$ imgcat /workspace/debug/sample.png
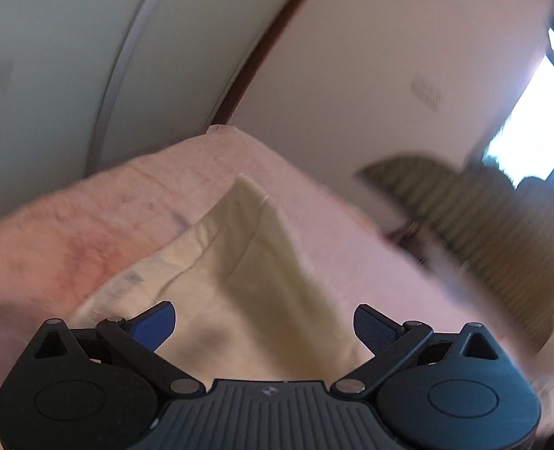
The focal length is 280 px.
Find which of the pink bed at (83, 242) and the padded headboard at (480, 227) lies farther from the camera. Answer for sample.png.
The padded headboard
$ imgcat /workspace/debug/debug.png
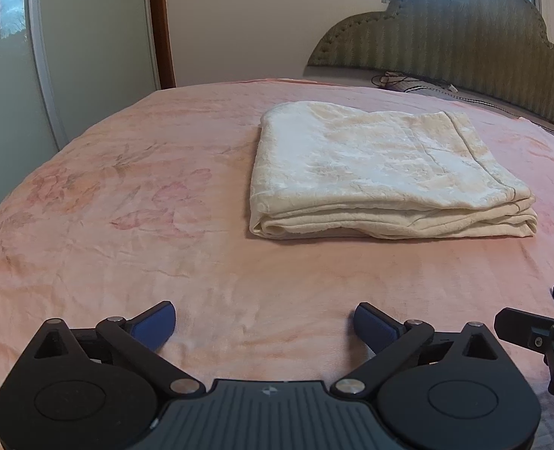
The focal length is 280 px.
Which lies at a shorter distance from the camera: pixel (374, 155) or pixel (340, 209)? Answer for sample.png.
Pixel (340, 209)
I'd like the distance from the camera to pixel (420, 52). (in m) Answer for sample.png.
1.01 m
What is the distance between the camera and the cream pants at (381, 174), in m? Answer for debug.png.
0.21 m
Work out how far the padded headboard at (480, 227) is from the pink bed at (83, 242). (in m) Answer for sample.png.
1.59 m
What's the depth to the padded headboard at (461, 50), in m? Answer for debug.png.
1.01 m
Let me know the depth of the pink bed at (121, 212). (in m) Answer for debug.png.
0.22 m
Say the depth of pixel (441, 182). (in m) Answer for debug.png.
0.20 m
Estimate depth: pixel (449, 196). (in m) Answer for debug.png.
0.19 m
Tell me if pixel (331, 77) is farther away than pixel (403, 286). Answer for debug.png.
Yes
